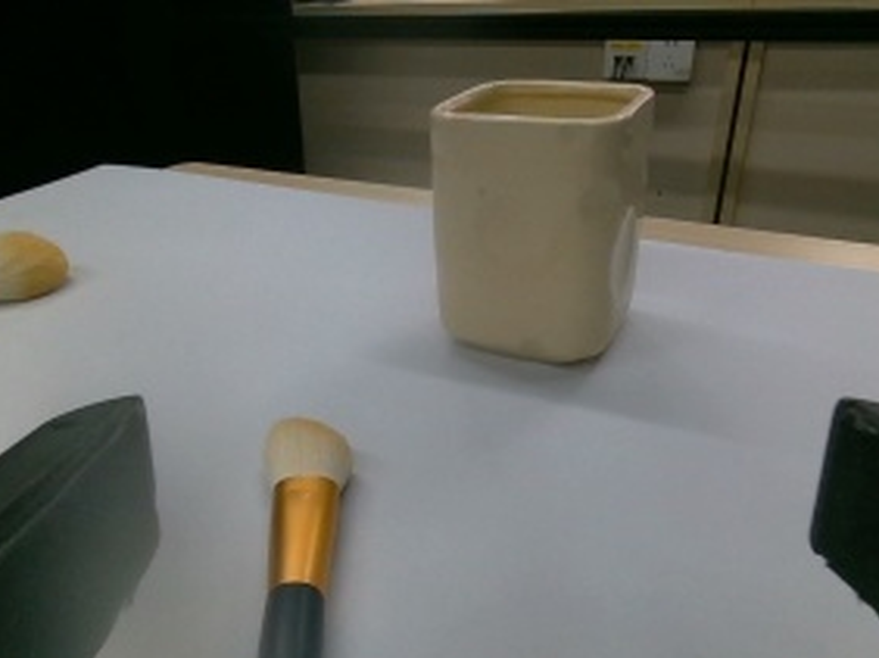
Input: Give me the width of the cup, please. In centimeters, please. Answer in JSON.
Output: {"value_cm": 8.4}
Input: Can u tell how long the cup is
In centimeters, please. Answer in JSON.
Output: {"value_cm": 13.4}
Input: the depth at the fluffy makeup brush located at (14, 269)? In centimeters, please. Answer in JSON.
Output: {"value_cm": 39.4}
Input: What's the distance from my viewpoint to the cup? In centimeters, please. Answer in JSON.
Output: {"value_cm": 25.6}
